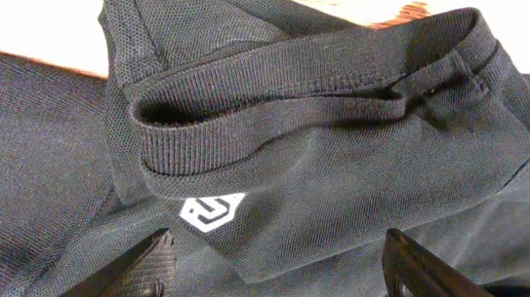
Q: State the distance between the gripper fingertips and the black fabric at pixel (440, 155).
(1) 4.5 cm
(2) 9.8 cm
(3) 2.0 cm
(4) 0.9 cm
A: 2
